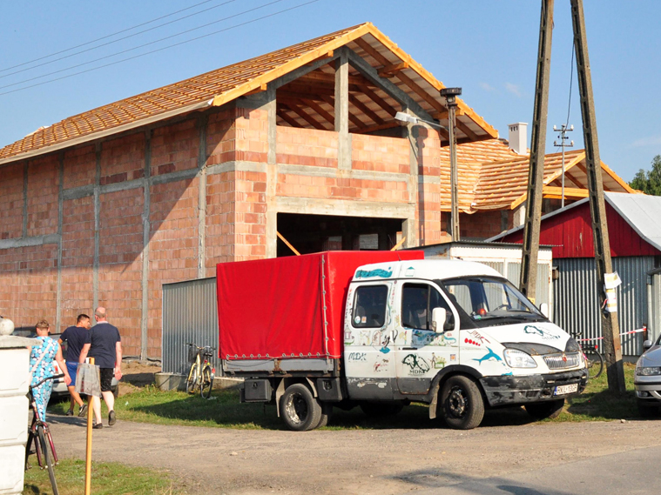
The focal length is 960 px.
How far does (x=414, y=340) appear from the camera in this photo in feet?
42.9

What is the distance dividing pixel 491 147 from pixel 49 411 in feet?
79.1

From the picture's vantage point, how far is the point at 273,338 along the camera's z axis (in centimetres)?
1452

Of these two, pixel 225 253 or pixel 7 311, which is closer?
pixel 225 253

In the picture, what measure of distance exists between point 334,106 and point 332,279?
10535 mm

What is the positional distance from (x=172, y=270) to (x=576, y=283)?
10431mm

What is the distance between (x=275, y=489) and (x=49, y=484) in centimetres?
262

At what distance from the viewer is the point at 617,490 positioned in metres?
8.31

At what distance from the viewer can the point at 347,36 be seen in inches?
842

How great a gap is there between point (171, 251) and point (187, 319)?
216 centimetres

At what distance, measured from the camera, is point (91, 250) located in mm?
25696

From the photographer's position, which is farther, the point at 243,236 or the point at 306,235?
the point at 306,235

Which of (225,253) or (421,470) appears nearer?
(421,470)

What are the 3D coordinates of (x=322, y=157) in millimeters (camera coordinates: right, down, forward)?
(-180, -2087, 22033)

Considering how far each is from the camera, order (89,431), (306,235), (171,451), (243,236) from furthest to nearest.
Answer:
(306,235)
(243,236)
(171,451)
(89,431)

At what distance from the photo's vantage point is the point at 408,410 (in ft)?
52.8

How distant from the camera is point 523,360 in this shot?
12.4m

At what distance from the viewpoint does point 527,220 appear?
16471 millimetres

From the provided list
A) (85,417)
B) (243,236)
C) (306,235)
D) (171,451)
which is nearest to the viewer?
(171,451)

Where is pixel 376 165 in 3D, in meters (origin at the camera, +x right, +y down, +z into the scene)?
(1.11, -1.96, 22.91)

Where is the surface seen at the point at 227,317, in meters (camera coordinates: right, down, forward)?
(-1.65, 1.12, 15.34)

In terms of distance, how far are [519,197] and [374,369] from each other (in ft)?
58.0

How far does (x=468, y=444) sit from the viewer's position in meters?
11.3
